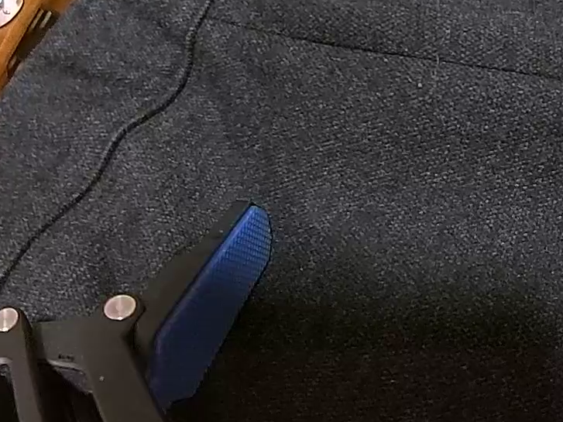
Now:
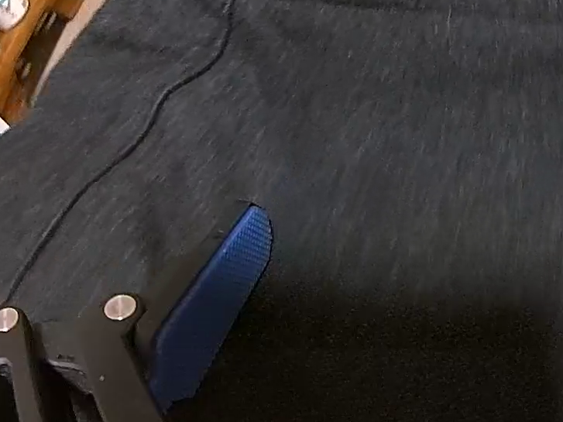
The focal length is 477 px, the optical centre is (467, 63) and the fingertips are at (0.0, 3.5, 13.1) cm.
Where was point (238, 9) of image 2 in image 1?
[201, 37]
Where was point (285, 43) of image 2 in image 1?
[250, 83]
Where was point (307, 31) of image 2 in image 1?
[275, 71]
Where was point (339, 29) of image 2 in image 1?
[310, 72]
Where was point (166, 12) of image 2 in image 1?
[124, 36]
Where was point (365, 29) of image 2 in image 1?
[340, 76]
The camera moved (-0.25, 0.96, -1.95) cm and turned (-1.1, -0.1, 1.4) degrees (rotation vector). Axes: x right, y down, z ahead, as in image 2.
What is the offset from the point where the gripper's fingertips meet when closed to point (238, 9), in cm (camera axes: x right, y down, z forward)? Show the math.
In image 1: (201, 37)
Lens distortion: too large to triangulate
Depth by eye ≈ 14.4 cm
Right of the camera ≈ -7.6 cm
Down from the camera ≈ -1.8 cm
Offset = (right, down, depth) - fingertips = (-7.6, -1.8, 14.4) - (0.0, 3.5, 13.1) = (-7.6, -5.3, 1.3) cm
Is that point where the fingertips would close? no
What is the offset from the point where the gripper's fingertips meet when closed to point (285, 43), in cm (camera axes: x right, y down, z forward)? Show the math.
In image 1: (250, 83)
Lens distortion: too large to triangulate
Depth by eye ≈ 13.6 cm
Right of the camera ≈ -5.5 cm
Down from the camera ≈ -0.6 cm
Offset = (right, down, depth) - fingertips = (-5.5, -0.6, 13.6) - (0.0, 3.5, 13.1) = (-5.5, -4.1, 0.5) cm
Is that point where the fingertips would close? no
